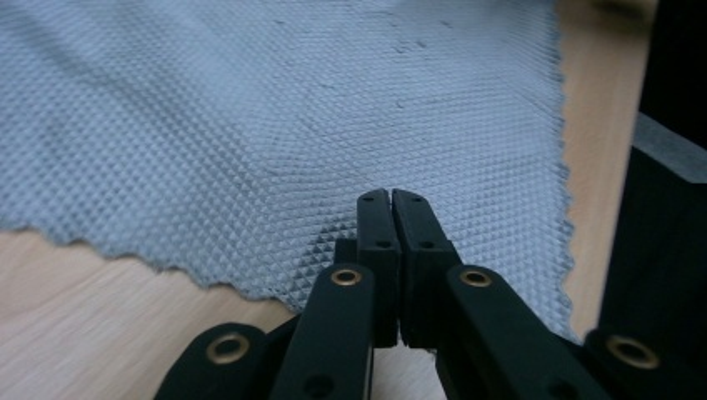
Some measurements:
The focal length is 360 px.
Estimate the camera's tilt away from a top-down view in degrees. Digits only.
32
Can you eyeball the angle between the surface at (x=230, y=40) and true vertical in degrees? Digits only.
90
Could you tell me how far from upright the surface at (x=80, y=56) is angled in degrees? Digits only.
88
